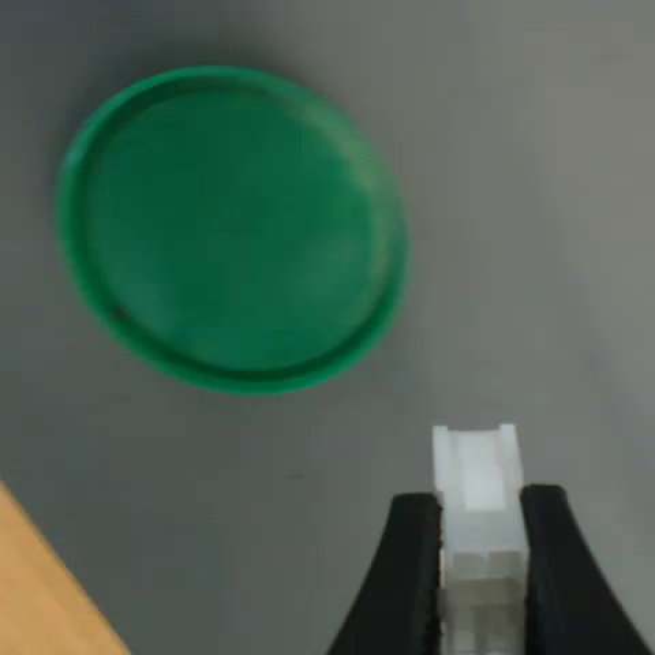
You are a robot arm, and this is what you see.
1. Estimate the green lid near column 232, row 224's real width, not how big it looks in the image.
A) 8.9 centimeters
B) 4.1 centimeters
A
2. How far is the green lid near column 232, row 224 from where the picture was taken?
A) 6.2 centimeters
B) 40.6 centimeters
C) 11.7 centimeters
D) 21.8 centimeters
D
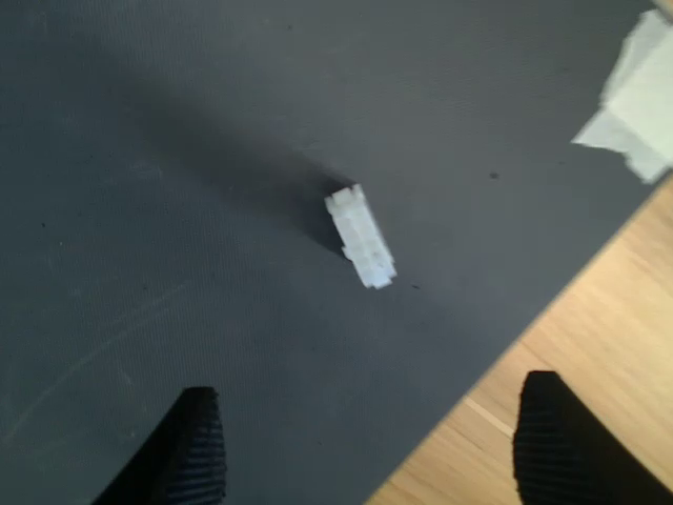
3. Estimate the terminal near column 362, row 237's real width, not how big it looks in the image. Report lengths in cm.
1.2 centimeters
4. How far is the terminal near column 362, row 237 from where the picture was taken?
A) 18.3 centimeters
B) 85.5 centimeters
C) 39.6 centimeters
A
